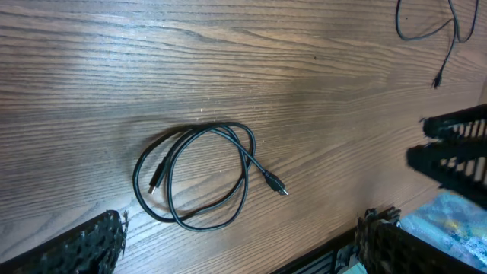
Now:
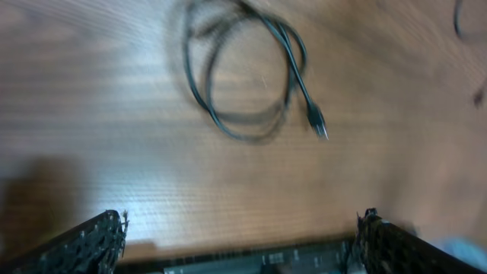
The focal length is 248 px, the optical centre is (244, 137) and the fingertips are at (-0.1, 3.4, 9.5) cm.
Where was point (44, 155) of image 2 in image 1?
out of view
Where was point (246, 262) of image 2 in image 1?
out of view
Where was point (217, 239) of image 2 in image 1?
out of view
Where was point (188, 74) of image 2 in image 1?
[145, 206]
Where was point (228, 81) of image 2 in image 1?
[189, 187]
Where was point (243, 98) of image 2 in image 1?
[207, 192]
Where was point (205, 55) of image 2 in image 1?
[161, 180]
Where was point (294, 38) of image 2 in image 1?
[240, 127]
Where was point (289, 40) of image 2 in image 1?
[235, 133]
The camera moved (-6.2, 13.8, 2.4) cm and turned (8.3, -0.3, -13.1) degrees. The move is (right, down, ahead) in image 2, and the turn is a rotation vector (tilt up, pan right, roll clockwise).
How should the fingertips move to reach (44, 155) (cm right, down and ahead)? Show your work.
Same point in image 1: out of view, so can't triangulate
Depth ≈ 19.1 cm
Right of the camera ≈ -15.6 cm
Down from the camera ≈ 1.4 cm
Offset = (right, down, depth) - fingertips = (-15.6, 1.4, 19.1) - (-0.1, 3.4, 9.5) = (-15.5, -2.0, 9.6) cm
Between the fingers? no
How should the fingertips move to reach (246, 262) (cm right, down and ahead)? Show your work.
Same point in image 1: out of view, so can't triangulate
Depth ≈ 30.5 cm
Right of the camera = (x - centre x) · depth / focal length = (246 - 244) · 30.5 / 248 = 0.2 cm
Down from the camera = (y - centre y) · depth / focal length = (262 - 137) · 30.5 / 248 = 15.4 cm
Offset = (right, down, depth) - fingertips = (0.2, 15.4, 30.5) - (-0.1, 3.4, 9.5) = (0.3, 12.0, 21.0) cm
Between the fingers? no
